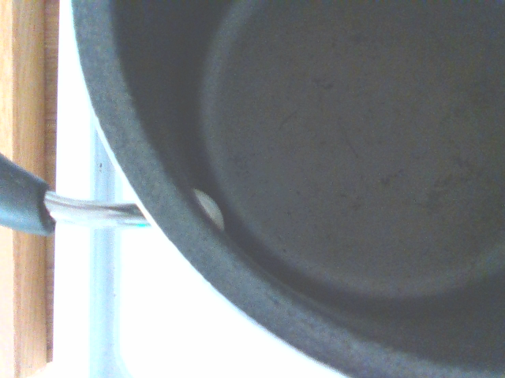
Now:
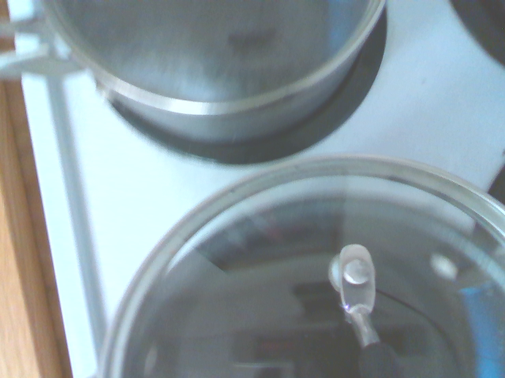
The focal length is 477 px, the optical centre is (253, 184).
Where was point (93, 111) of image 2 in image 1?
out of view
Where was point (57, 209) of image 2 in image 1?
out of view
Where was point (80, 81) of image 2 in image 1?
out of view
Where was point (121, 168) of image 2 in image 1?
out of view
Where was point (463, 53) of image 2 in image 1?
out of view
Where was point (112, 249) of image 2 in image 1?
out of view
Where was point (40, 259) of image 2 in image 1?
out of view
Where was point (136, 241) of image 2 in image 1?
out of view
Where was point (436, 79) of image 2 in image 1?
out of view
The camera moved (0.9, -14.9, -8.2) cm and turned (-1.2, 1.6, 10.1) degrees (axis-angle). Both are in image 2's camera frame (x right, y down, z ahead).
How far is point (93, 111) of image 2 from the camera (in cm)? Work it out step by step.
Match in image 1: out of view, so can't triangulate
Estimated depth ≈ 31.1 cm
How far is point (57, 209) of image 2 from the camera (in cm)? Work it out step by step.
Match in image 1: out of view, so can't triangulate
Estimated depth ≈ 30.5 cm
